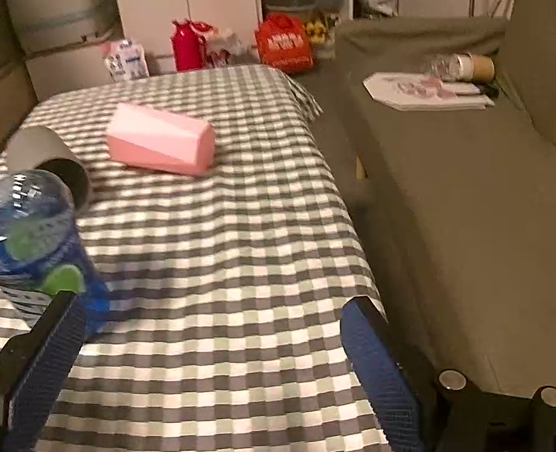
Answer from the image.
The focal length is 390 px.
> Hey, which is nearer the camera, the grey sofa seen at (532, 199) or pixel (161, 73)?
the grey sofa seen at (532, 199)
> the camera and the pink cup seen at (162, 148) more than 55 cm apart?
no
